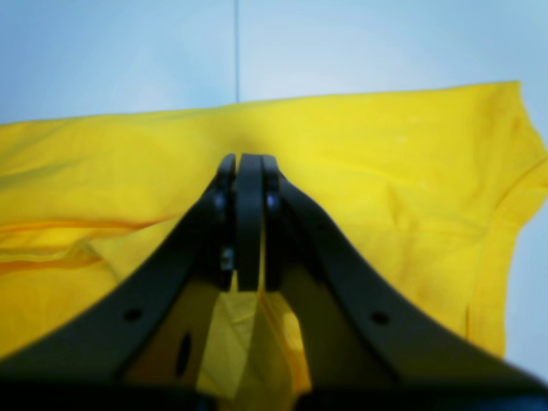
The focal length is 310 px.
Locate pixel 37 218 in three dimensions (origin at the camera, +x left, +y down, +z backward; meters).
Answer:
(0.145, 0.008, -0.183)

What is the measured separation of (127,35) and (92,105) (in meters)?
0.06

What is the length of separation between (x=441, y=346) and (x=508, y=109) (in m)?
0.18

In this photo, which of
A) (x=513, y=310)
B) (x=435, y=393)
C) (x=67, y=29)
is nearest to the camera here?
(x=435, y=393)

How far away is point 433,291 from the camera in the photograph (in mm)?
164

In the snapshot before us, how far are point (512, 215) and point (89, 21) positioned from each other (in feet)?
1.03

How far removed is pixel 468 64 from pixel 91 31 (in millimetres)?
264

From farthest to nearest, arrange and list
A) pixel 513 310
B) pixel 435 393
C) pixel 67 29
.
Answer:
pixel 67 29
pixel 513 310
pixel 435 393

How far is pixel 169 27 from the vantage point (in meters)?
0.22

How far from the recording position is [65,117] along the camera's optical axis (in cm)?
22.5

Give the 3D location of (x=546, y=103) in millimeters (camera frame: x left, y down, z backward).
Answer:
(-151, -57, -182)

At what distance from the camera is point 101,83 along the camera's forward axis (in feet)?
0.74

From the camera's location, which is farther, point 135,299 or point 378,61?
point 378,61

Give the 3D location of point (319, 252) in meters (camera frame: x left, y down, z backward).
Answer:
(-0.011, 0.011, -0.076)

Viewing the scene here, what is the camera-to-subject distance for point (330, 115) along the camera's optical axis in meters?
0.20

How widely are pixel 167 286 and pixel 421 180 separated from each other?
0.16 m

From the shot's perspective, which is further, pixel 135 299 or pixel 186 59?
pixel 186 59

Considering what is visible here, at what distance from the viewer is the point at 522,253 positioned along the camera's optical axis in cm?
17.4

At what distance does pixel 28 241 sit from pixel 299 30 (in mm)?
219

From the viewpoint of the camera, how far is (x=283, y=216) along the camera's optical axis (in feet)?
0.30

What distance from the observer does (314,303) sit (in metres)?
0.08

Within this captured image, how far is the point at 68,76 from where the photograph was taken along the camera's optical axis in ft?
0.75

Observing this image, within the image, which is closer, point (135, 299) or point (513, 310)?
point (135, 299)
